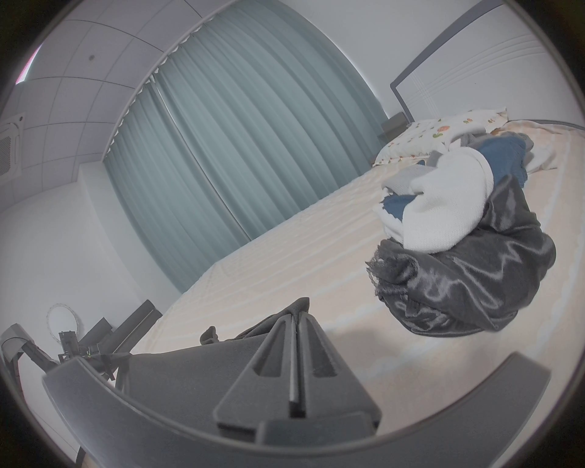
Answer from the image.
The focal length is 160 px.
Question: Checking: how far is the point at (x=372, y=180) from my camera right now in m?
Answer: 0.70 m.

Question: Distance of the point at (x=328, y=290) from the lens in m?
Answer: 0.26 m.

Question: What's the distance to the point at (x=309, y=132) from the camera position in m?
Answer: 1.21 m.

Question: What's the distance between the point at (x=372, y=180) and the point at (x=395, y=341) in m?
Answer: 0.74 m.

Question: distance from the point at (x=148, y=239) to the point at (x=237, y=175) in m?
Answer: 1.63 m.

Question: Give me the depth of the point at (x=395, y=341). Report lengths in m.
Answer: 0.12 m.

